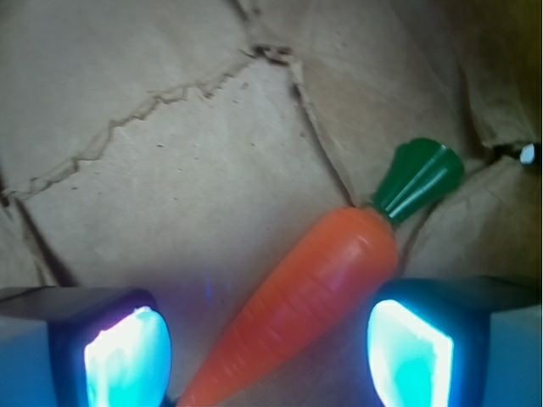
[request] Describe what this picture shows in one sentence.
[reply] A plastic-looking orange carrot with a green top lies on crumpled, torn brown paper, with two glowing gripper fingers at the bottom corners of the view.
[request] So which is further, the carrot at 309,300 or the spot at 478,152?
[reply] The spot at 478,152.
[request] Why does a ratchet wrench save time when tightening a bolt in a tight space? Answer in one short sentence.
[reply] It lets you swing the handle back without taking the wrench off the bolt.
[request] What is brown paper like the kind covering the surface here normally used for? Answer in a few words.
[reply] Wrapping or packing things
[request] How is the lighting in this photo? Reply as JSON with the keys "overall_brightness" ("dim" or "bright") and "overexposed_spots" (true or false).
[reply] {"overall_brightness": "dim", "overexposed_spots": true}
